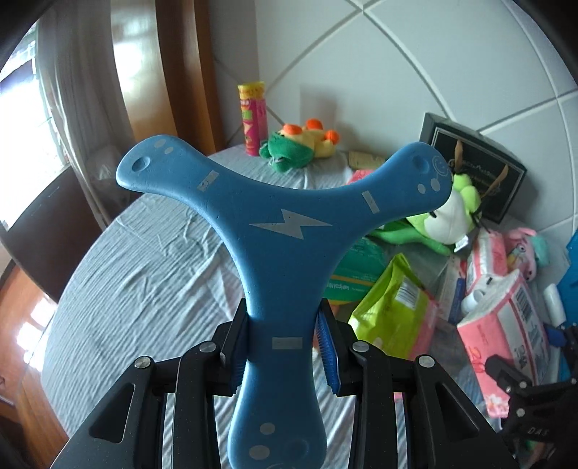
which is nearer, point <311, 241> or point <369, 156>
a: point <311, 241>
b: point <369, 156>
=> a
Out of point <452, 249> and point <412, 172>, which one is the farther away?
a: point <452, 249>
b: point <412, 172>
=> a
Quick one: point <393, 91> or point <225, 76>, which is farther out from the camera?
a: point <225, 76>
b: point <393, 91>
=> a
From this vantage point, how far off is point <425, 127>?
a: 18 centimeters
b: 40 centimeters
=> b
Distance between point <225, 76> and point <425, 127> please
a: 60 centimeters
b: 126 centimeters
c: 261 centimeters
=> a
